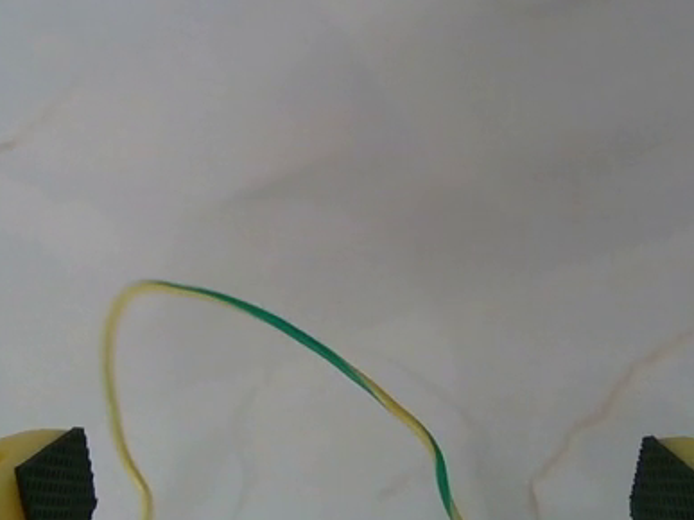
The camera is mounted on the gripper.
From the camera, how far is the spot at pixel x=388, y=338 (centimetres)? 22.5 centimetres
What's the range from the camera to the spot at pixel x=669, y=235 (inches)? 7.9 inches
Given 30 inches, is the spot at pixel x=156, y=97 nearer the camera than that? yep
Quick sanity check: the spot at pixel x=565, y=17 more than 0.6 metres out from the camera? nope
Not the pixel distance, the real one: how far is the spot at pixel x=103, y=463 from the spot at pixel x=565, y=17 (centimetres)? 22.0 centimetres
